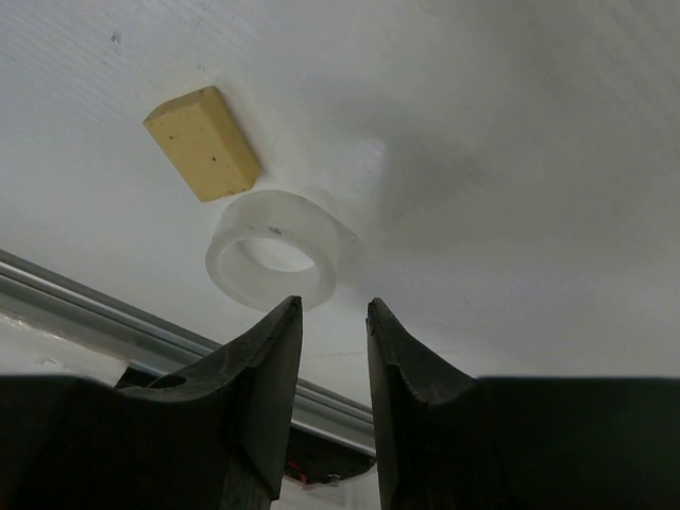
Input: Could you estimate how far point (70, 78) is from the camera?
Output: 5.1 inches
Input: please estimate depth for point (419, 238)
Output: 6.5 inches
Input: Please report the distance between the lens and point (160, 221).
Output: 6.8 inches
